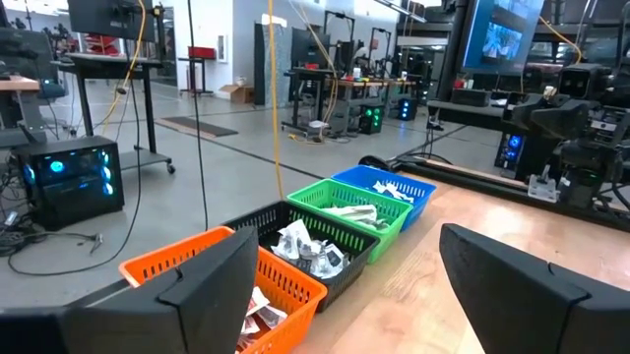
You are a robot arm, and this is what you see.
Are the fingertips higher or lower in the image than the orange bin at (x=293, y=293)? higher
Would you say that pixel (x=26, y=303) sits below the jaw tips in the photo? yes
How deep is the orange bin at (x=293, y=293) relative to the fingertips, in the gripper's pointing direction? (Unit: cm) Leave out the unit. 14.1
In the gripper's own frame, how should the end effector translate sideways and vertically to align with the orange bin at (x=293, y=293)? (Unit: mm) left by 32 / down by 141
